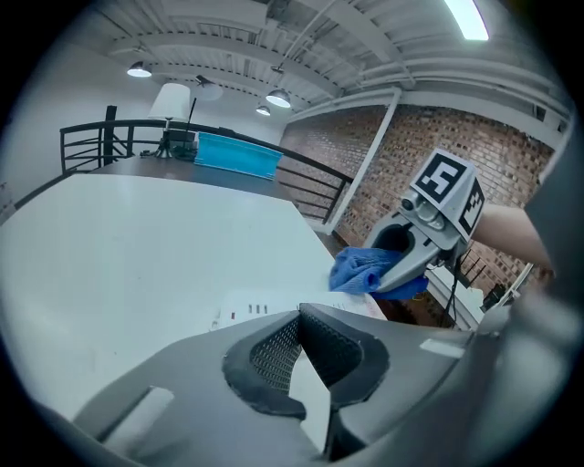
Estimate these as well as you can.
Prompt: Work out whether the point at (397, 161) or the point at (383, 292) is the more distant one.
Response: point at (397, 161)

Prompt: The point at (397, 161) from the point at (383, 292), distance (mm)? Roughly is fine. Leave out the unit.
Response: 1905

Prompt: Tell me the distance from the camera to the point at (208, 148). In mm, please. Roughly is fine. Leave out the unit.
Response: 493

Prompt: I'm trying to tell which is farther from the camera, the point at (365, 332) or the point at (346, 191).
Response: point at (346, 191)

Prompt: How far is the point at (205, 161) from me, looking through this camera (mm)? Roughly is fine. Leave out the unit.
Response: 519

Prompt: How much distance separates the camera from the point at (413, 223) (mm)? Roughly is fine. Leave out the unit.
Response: 149

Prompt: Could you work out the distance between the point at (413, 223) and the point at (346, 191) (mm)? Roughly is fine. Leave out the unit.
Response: 2127

